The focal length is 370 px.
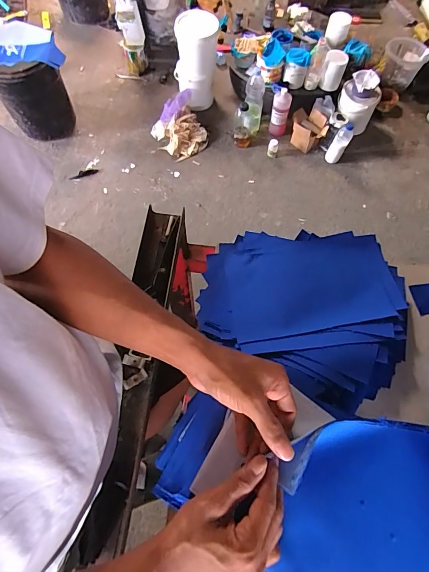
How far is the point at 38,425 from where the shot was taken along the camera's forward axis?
0.291 meters

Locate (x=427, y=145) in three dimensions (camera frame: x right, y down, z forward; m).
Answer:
(1.072, -0.712, 1.769)

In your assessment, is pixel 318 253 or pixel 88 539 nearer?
pixel 88 539

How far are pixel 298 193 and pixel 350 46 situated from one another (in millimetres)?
789

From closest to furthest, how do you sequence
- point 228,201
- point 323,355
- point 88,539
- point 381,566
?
point 381,566, point 88,539, point 323,355, point 228,201

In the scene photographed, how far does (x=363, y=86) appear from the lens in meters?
1.634

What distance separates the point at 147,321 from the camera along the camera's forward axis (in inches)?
15.25

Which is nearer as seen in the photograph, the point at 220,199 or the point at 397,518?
the point at 397,518

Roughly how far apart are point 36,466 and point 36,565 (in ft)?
0.310

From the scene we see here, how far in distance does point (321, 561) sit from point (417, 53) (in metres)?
2.290

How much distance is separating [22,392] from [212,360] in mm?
167

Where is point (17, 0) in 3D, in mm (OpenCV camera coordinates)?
(-1123, -1639, 2028)

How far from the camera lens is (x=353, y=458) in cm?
40.0

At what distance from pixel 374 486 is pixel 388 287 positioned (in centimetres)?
31.9

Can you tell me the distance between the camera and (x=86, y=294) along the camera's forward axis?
0.387m

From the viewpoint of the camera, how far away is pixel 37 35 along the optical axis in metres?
1.463

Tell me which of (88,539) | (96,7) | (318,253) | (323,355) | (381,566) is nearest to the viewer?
(381,566)

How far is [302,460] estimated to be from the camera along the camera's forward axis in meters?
0.372

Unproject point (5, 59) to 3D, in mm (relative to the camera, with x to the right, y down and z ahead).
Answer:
(-819, -894, 1410)

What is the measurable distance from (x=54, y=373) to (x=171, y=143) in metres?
1.592

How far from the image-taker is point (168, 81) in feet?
6.139

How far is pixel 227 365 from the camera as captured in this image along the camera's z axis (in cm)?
37.2

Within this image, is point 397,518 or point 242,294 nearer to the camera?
point 397,518
